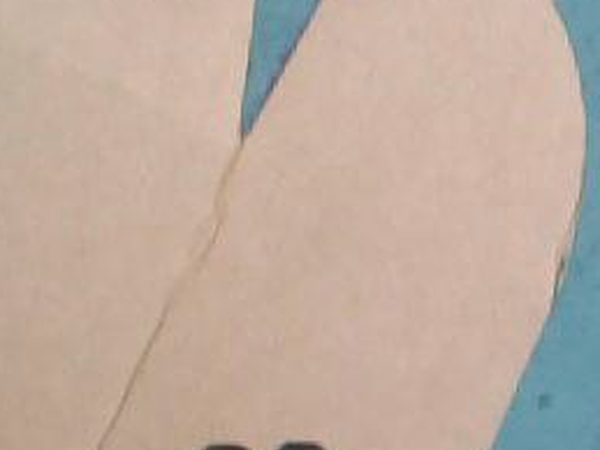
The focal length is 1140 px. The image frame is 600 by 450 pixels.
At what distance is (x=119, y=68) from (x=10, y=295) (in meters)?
0.07

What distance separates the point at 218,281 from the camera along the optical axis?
1.055 ft

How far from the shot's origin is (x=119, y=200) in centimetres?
32.0

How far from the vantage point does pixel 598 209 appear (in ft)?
1.11

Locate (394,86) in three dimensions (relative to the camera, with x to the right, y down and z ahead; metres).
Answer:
(0.027, -0.040, 0.334)

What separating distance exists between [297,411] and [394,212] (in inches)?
2.49

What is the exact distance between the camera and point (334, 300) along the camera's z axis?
325 mm

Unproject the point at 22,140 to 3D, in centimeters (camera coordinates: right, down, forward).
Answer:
(-7.8, -2.4, 31.7)

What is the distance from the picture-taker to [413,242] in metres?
0.33

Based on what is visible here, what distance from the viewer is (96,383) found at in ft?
1.03

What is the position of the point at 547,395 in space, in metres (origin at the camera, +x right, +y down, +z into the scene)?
(0.070, 0.049, 0.330)

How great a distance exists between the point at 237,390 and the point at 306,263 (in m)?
0.04

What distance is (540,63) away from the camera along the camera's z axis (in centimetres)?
34.0

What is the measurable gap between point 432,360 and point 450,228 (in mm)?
38

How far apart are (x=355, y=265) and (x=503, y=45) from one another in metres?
0.08

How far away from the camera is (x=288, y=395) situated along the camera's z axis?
32.1 cm

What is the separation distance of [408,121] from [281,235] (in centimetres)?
5.0

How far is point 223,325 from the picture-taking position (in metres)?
0.32
